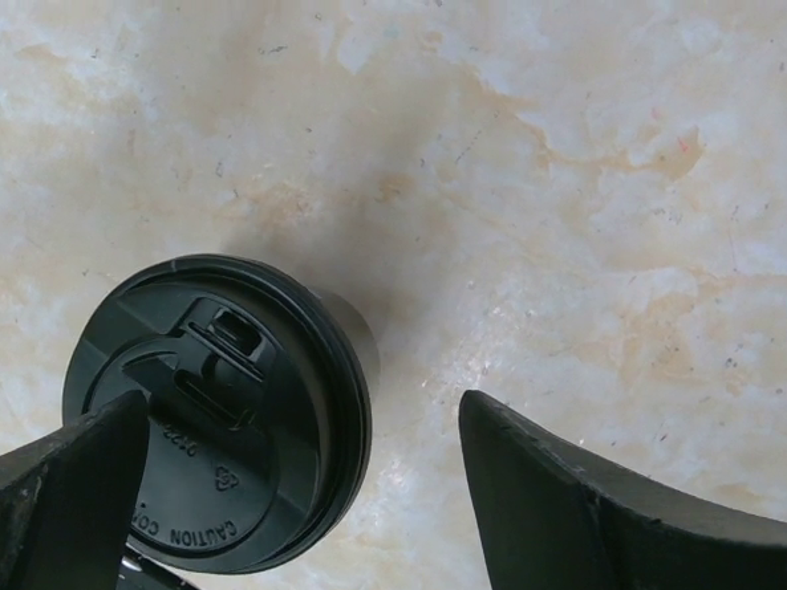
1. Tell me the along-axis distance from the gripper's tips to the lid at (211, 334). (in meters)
0.011 meters
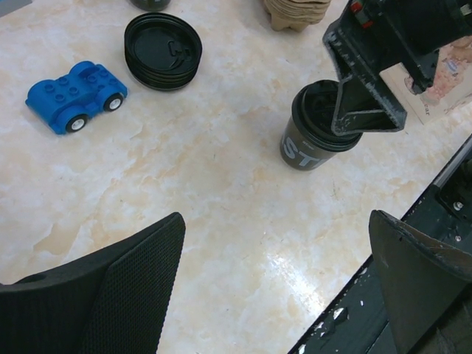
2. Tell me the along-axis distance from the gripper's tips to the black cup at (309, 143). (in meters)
0.180 meters
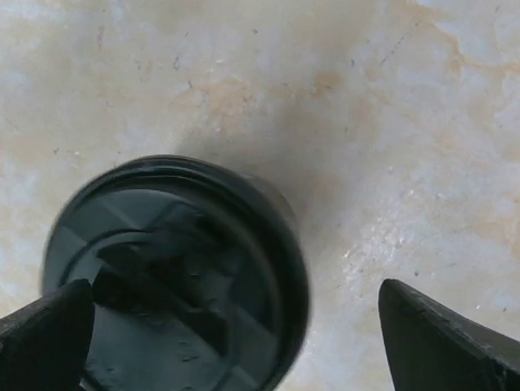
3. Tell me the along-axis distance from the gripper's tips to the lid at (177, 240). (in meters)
0.009 meters
